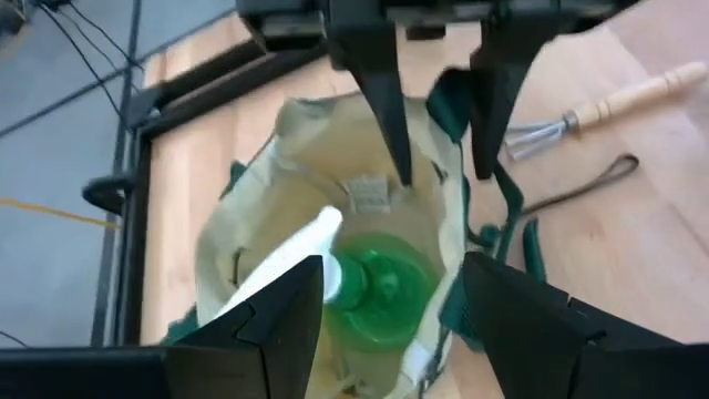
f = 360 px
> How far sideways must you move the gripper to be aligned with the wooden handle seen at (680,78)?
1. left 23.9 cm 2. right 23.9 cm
2
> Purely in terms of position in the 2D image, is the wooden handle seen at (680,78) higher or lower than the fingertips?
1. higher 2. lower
1
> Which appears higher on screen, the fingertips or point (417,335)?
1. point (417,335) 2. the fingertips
2
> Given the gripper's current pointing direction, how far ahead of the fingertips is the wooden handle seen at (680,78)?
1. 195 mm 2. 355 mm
1
